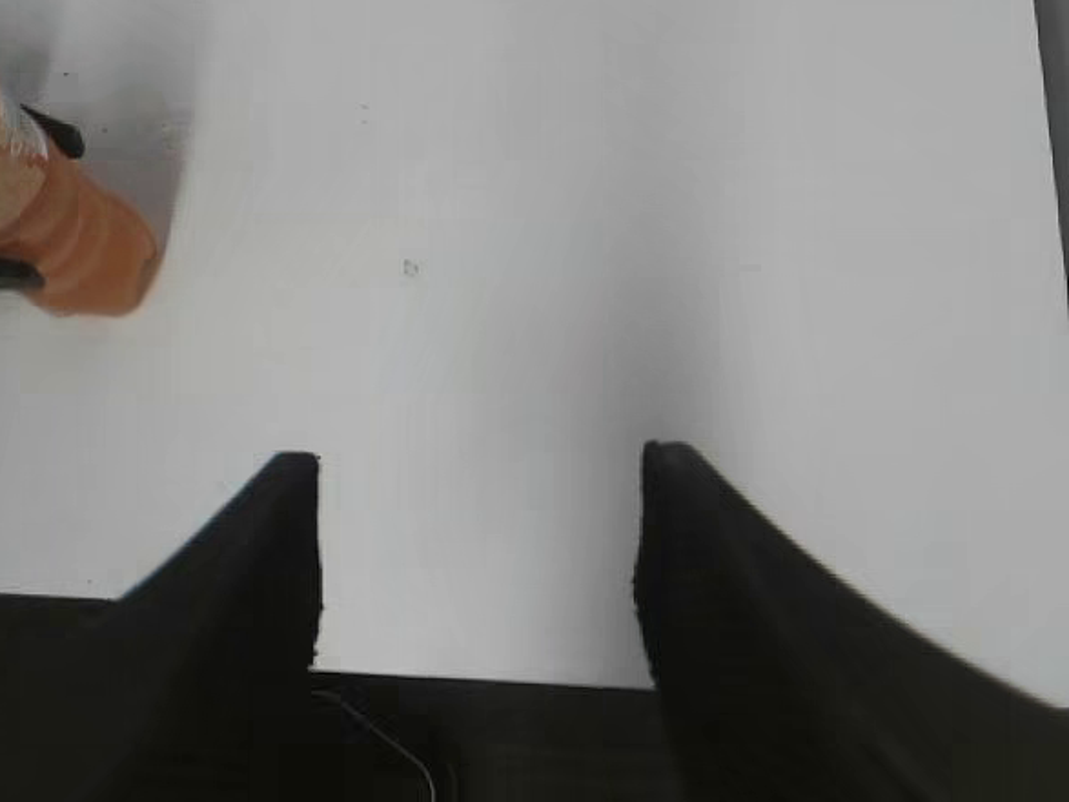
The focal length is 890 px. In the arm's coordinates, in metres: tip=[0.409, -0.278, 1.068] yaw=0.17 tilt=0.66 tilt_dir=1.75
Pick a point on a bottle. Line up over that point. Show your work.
Bottle: at (13, 183)
Spot straight below the gripper: (471, 537)
Offset right in the picture ≈ -0.160 m
Offset up in the picture ≈ 0.120 m
Picture right, in the arm's axes = (cos(yaw), sin(yaw)) = (cos(0.17), sin(0.17)) = (0.986, 0.169)
Picture up, in the arm's axes = (-sin(yaw), cos(yaw)) = (-0.169, 0.986)
Move = offset right × picture right + offset up × picture up = -0.160 × (0.986, 0.169) + 0.120 × (-0.169, 0.986) = (-0.178, 0.091) m
New position = tip + move = (0.409, -0.278) + (-0.178, 0.091) = (0.231, -0.187) m
Length of the move = √((-0.178)² + 0.091²) = 0.200 m
Lined up before the move (within 0.02 m)? 0.200 ≥ 0.02, so no
